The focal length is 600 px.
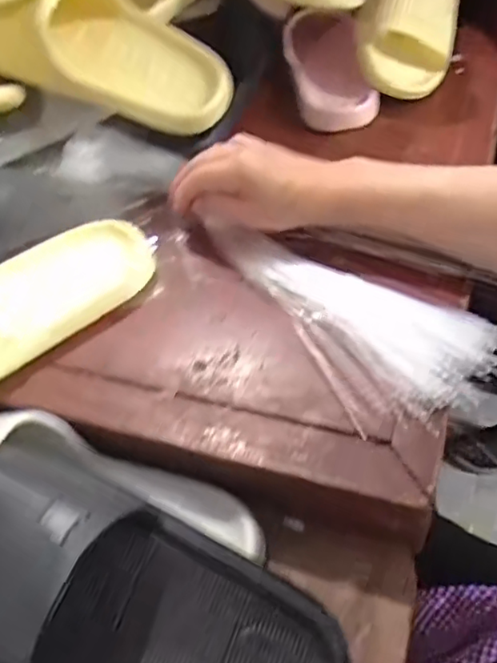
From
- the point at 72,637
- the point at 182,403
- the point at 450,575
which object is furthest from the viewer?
the point at 450,575

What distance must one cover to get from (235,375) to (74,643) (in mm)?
179

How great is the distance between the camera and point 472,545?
63.7cm

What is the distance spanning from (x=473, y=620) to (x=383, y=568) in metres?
0.243

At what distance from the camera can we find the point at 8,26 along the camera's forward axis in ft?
1.569

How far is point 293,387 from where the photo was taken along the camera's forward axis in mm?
397

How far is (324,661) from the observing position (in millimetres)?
323

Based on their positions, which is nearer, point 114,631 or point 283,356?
point 114,631

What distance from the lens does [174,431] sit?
1.289 ft

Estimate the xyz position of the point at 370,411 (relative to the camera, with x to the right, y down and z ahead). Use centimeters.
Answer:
(7.7, 5.0, 38.2)

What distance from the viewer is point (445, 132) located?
564 mm

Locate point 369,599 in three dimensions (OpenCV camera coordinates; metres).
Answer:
(0.073, 0.162, 0.369)

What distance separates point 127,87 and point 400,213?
0.251 meters

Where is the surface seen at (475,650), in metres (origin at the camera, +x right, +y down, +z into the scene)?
(0.191, 0.268, 0.510)

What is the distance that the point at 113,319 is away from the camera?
46.6 centimetres

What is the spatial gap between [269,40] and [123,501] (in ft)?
1.614

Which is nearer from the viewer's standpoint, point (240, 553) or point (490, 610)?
point (240, 553)

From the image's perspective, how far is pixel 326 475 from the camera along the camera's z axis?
0.355 meters

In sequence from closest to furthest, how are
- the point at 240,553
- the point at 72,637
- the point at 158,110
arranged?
the point at 72,637 → the point at 240,553 → the point at 158,110

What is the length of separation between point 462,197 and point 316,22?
0.272 meters

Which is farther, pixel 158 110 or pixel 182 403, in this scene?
pixel 158 110

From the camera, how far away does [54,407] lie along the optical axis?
41.4 cm

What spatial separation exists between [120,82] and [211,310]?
0.695 feet
